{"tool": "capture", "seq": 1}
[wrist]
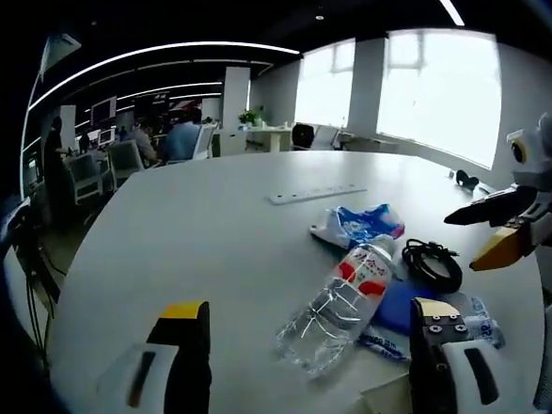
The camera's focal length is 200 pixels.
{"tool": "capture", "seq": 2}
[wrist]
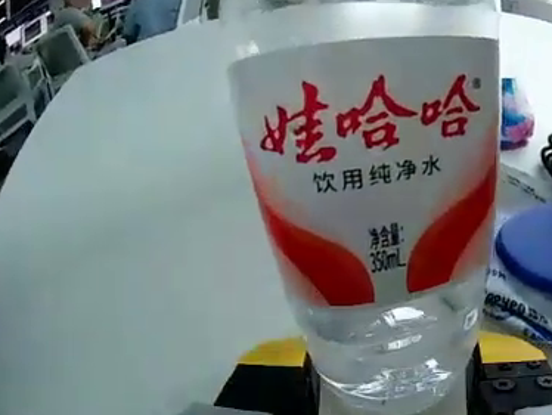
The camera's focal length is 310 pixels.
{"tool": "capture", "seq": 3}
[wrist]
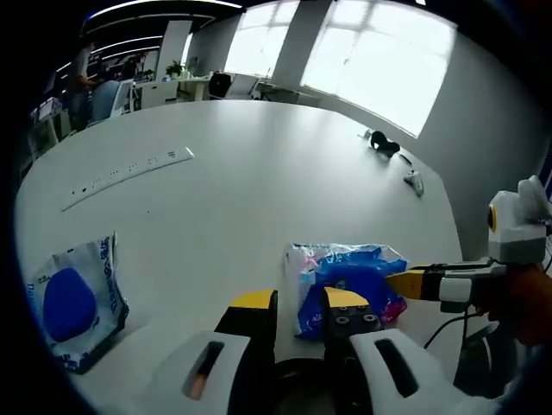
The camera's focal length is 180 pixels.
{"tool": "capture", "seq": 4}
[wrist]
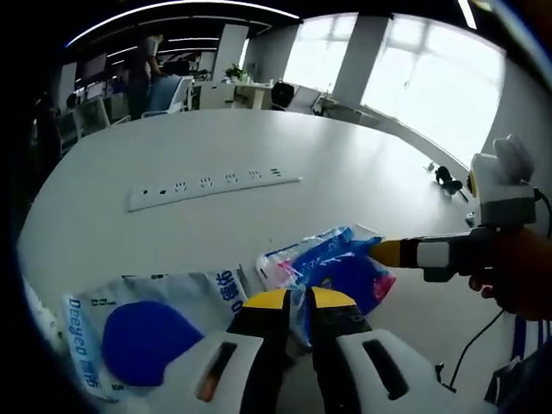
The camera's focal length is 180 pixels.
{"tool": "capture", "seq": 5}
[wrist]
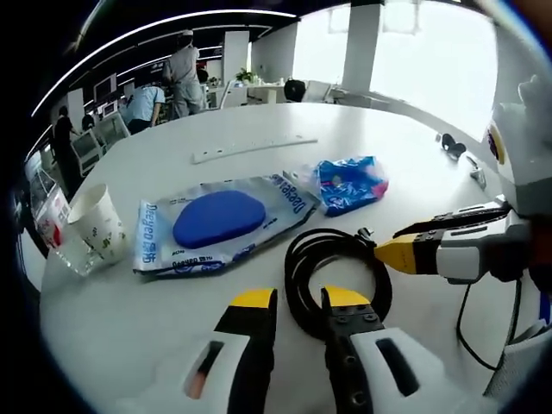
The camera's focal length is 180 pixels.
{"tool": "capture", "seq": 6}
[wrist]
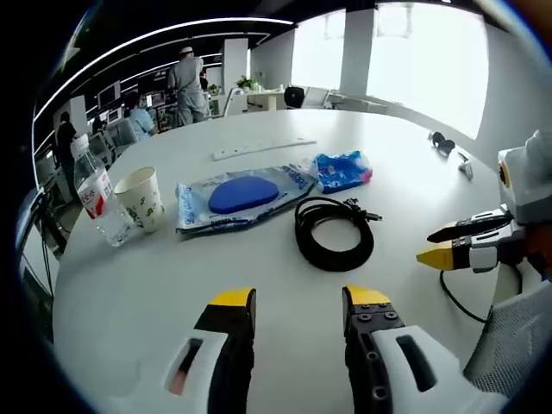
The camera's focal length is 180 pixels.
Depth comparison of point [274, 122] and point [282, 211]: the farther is point [274, 122].
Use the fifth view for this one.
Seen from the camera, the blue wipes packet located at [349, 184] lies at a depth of 266 millimeters.
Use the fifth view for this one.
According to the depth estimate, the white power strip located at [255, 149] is 368 millimeters from the camera.
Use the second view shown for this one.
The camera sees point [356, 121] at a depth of 46 millimeters.
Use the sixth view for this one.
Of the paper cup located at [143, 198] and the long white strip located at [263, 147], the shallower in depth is the paper cup.
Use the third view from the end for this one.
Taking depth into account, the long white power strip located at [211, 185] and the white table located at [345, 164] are 332 millimeters apart.
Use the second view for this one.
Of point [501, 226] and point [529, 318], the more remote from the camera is point [501, 226].
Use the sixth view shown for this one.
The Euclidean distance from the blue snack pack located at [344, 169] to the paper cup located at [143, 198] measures 351 millimeters.
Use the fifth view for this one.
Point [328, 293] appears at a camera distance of 98 millimeters.
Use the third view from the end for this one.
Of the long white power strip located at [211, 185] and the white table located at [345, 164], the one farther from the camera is the white table.
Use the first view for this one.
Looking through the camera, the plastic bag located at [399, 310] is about 154 millimeters away.
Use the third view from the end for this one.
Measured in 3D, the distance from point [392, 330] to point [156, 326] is 227 millimeters.
